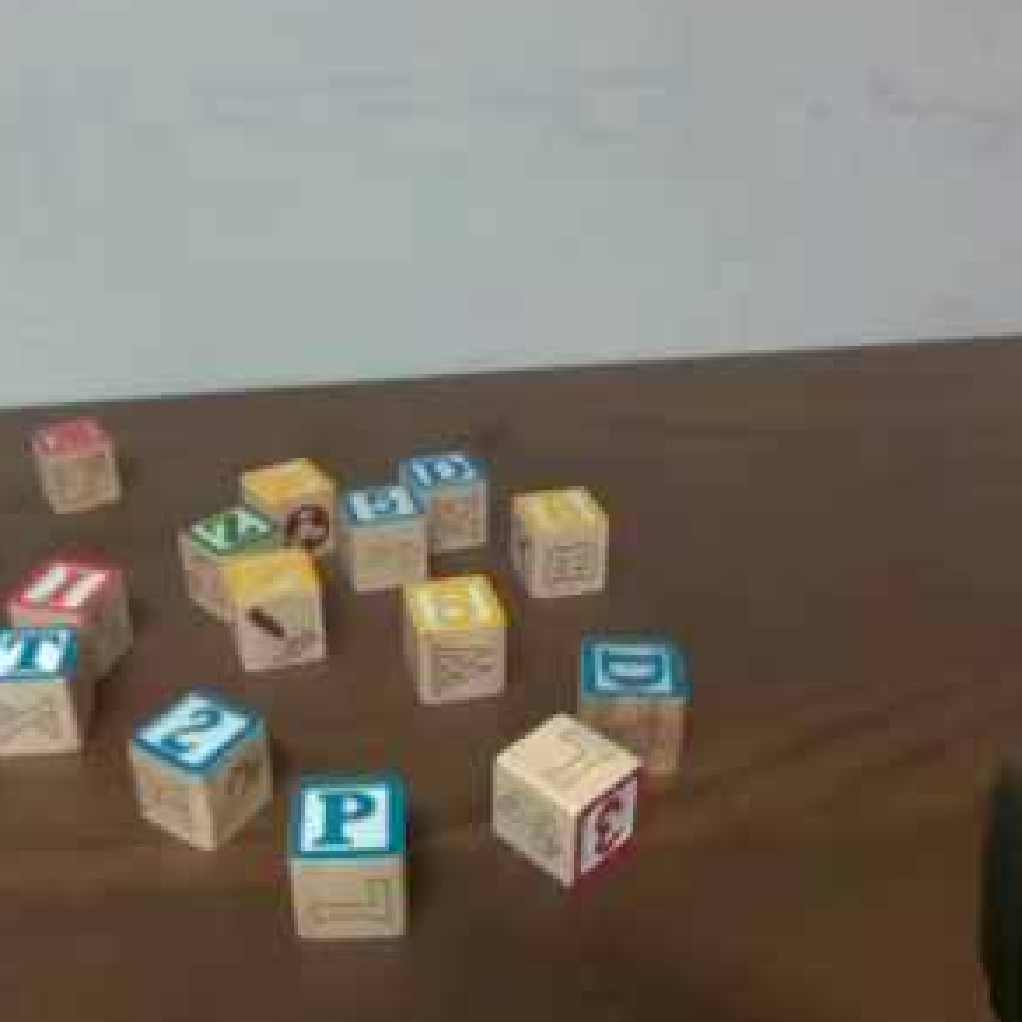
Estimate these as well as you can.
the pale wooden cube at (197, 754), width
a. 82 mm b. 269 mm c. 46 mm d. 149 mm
c.
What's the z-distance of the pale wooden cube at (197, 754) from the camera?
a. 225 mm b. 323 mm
b.
